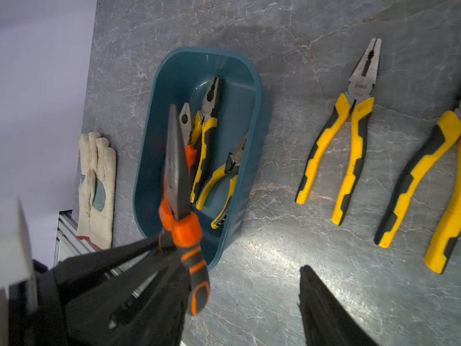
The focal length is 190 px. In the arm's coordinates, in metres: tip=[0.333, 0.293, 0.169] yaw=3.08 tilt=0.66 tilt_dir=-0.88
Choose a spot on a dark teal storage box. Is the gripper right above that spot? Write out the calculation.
Dark teal storage box: pixel (187, 70)
Going straight down, the gripper lands at: (304, 214)
Gap right in the picture ~ -0.149 m
Gap up in the picture ~ 0.176 m
Picture right, in the arm's axes = (cos(yaw), sin(yaw)) = (cos(3.08), sin(3.08)) = (-0.998, 0.062)
Picture up, in the arm's axes = (-sin(yaw), cos(yaw)) = (-0.062, -0.998)
Move = gap right * picture right + gap up * picture up = -0.149 * (-0.998, 0.062) + 0.176 * (-0.062, -0.998) = (0.138, -0.185) m
Goal = tip + move = (0.333, 0.293) + (0.138, -0.185) = (0.471, 0.108) m
Length of the move = sqrt(0.138**2 + (-0.185)**2) = 0.231 m
Lined up (within 0.02 m)? 0.231 >= 0.02, so no
